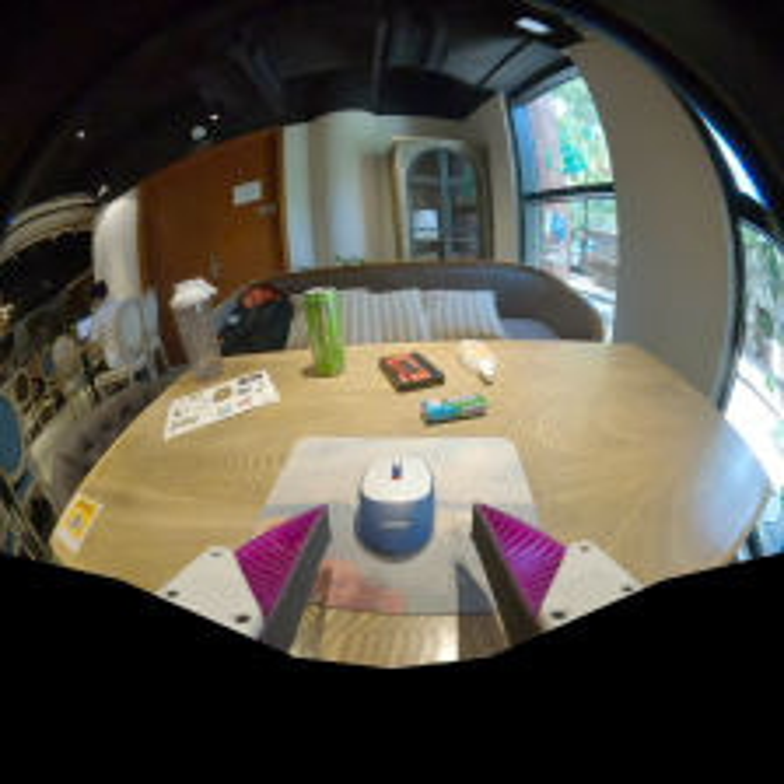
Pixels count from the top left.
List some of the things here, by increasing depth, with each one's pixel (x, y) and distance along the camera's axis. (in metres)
1. mouse pad: [449, 579], 0.197 m
2. blue and white computer mouse: [397, 491], 0.233 m
3. green can: [323, 316], 0.487 m
4. clear plastic cup: [190, 306], 0.488 m
5. black and red box: [407, 372], 0.498 m
6. white bottle: [474, 355], 0.535 m
7. striped pillow: [449, 313], 1.304 m
8. striped pillow: [400, 316], 1.308 m
9. black backpack: [250, 330], 1.311 m
10. striped pillow: [355, 306], 1.339 m
11. white chair: [148, 309], 2.337 m

